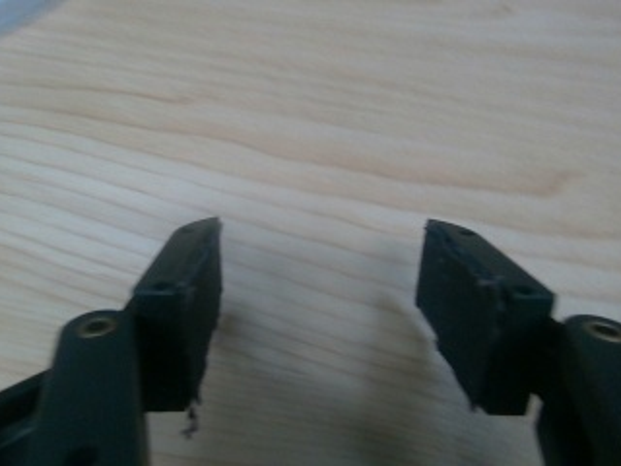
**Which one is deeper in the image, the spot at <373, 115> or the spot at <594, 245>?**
The spot at <373, 115>.

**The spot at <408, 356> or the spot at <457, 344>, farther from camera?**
The spot at <408, 356>.

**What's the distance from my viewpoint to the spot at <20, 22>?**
About 6.7 inches.

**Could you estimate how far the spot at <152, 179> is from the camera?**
About 5.2 inches.

